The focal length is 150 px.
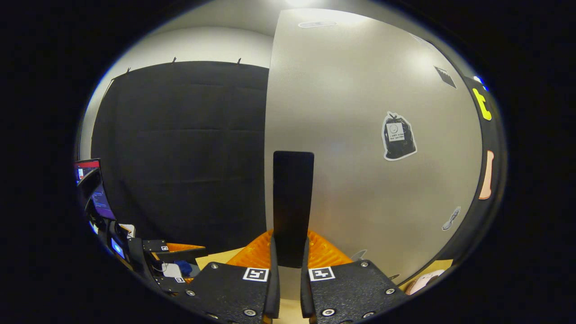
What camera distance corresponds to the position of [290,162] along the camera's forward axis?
11.1 centimetres

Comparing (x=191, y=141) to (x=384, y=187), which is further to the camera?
(x=191, y=141)

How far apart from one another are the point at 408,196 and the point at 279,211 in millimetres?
137

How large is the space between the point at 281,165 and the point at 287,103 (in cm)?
8.5

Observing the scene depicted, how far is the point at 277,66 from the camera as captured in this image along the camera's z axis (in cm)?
14.4

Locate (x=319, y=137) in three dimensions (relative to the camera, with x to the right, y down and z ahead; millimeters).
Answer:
(31, -32, 139)

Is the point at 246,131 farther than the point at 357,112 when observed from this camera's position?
Yes

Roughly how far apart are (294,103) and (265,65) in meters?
0.807

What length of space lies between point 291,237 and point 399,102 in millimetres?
192

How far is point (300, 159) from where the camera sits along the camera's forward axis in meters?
0.110

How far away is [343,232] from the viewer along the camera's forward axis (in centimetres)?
13.9

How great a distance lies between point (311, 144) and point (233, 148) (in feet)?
1.937

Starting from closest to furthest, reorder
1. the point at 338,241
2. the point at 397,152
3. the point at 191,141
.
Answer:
1. the point at 397,152
2. the point at 338,241
3. the point at 191,141

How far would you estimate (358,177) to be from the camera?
0.131 meters

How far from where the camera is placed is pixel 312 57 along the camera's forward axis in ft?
0.426

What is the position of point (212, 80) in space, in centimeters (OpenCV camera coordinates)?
(-39.8, -50.0, 54.4)

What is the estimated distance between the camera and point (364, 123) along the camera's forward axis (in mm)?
124

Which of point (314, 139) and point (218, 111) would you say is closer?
point (314, 139)

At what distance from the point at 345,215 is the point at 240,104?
71.5 cm

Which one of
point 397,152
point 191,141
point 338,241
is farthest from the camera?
point 191,141

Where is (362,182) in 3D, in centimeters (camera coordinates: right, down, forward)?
(7.4, 2.0, 13.0)

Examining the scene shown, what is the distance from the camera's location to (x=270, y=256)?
87mm

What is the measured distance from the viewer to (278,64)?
0.144 meters
